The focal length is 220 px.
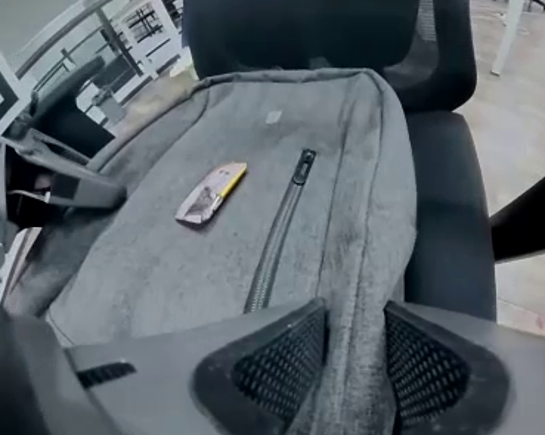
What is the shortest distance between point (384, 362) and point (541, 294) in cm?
73.7

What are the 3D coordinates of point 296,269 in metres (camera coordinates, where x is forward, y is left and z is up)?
(0.150, -0.015, -0.035)

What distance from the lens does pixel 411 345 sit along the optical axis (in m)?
0.07

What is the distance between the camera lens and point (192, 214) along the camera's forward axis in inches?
7.68

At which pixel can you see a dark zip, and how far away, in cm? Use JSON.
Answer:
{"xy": [279, 223], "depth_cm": 16.6}

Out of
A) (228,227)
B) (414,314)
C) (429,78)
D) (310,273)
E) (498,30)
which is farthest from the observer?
(498,30)

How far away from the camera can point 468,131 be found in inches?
8.00

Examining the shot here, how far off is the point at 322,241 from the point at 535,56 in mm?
2044

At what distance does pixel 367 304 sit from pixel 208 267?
4.67 inches

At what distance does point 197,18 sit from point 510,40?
1.39m

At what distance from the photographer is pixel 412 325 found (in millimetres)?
75

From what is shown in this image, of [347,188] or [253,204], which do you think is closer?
[347,188]

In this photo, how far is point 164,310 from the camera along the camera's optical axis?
0.586ft

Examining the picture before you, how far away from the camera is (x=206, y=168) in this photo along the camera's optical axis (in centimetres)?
23.3

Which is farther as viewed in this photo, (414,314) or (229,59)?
(229,59)

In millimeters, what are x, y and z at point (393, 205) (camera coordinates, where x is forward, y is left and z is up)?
(125, -74, 7)

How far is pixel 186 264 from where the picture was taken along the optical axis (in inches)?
7.27

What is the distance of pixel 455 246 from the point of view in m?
0.15
